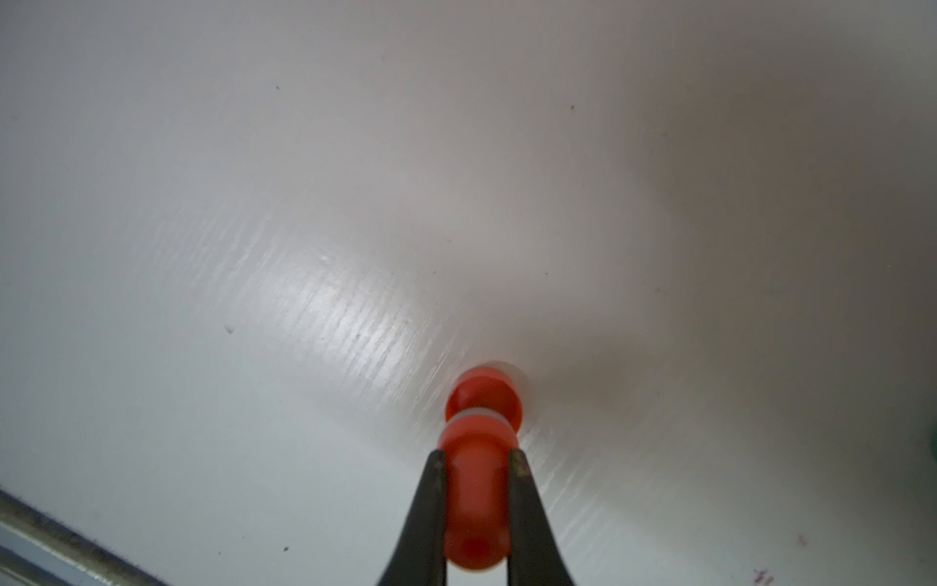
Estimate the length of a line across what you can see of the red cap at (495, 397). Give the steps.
Physical size: about 2.4 cm
Opposite edges: (452, 391), (520, 401)
Size in pixels = sqrt((520 - 452)^2 + (401 - 391)^2) = 69 px
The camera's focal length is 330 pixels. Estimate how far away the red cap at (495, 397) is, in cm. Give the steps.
Depth = focal length * physical size / size in pixels = 330 * 2.4 / 69 = 11.5 cm
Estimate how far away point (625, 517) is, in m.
0.126
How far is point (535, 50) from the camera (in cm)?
10.2
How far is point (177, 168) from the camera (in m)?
0.104
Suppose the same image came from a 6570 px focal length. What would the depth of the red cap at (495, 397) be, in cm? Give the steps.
Depth = focal length * physical size / size in pixels = 6570 * 2.4 / 69 = 228.5 cm
